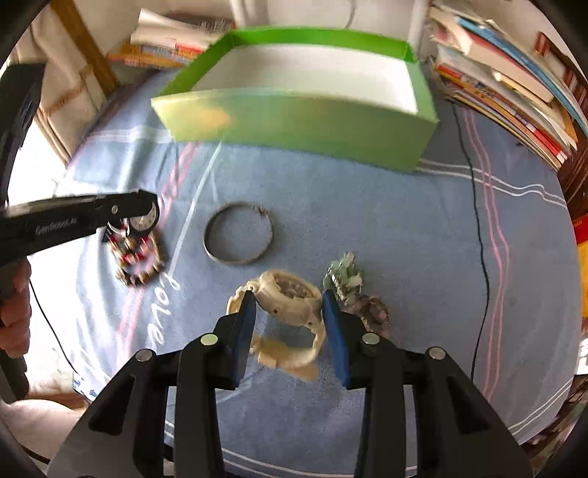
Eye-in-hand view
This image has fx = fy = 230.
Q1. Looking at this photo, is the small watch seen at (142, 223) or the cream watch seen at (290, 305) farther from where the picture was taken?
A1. small watch

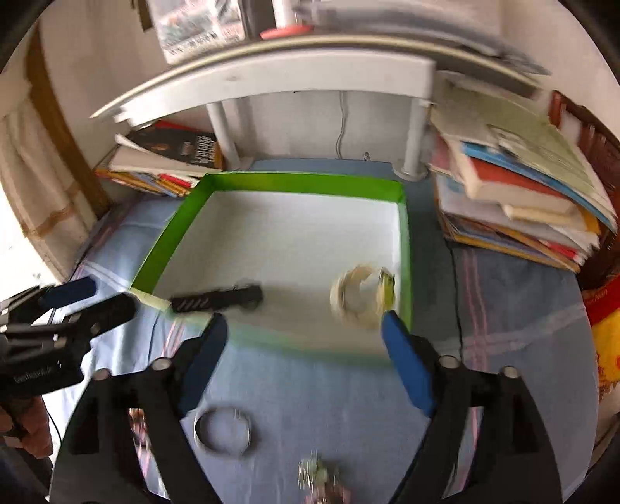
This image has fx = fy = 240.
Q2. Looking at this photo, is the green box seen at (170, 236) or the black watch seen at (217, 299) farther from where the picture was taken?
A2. green box

